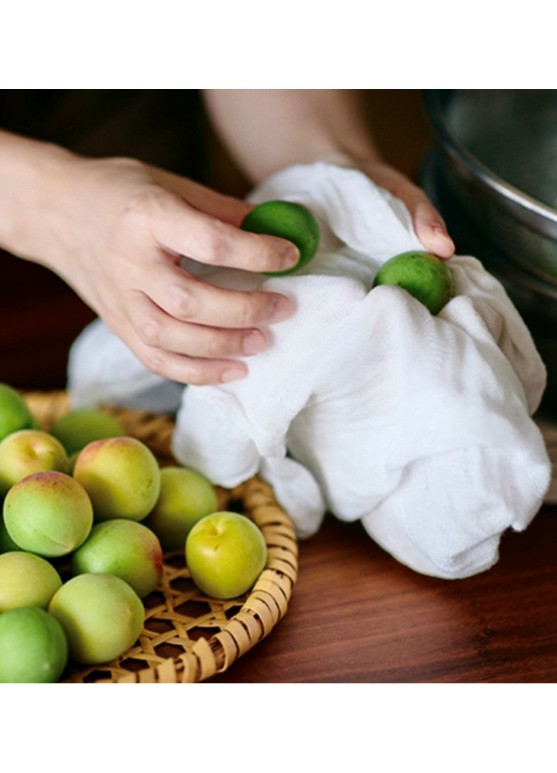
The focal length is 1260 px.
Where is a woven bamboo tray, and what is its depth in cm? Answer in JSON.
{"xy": [177, 600], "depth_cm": 61.1}
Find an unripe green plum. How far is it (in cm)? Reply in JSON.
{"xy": [98, 617], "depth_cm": 55.8}
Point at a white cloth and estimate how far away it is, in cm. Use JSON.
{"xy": [367, 391], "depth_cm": 58.6}
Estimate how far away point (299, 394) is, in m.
0.585
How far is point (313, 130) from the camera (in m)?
0.737
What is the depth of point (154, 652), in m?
0.573
